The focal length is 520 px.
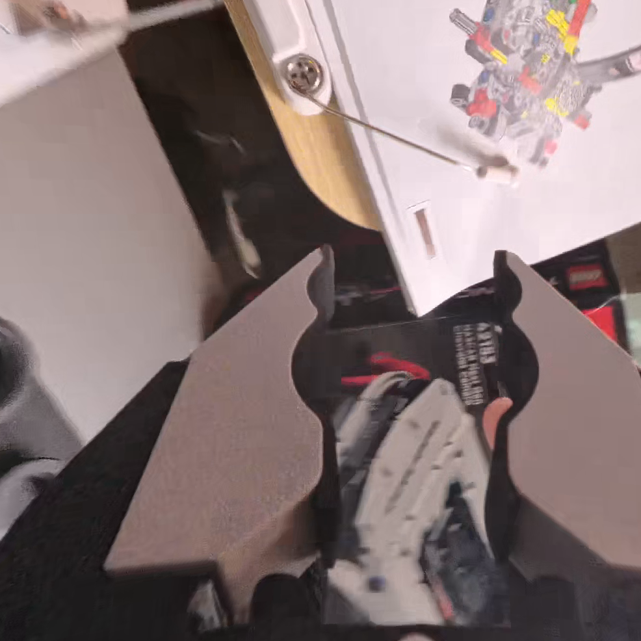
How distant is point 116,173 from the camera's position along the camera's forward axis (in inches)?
12.49

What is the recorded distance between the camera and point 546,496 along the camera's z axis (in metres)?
0.066

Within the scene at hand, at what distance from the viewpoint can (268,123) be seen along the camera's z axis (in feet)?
1.808

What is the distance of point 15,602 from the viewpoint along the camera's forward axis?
0.067 meters

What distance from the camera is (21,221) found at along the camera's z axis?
0.267 meters

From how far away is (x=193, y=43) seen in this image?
523mm

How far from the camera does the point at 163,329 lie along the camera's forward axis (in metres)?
0.335

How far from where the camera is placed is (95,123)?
30.9 cm

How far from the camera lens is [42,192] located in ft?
0.909
